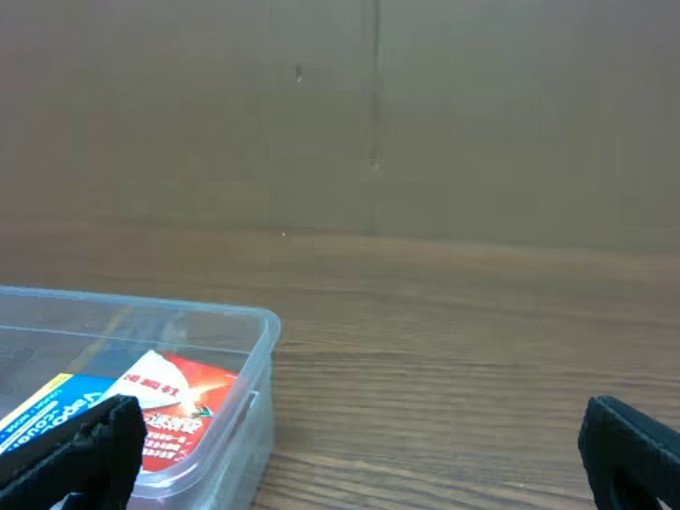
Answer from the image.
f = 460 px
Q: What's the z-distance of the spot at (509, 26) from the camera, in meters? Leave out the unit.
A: 0.52
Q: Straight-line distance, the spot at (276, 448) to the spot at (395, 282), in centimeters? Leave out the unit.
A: 26
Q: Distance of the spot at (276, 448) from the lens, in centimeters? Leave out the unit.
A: 32
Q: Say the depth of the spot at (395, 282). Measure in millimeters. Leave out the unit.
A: 530
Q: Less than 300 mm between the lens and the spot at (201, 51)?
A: No.
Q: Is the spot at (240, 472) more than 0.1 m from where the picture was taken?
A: Yes.
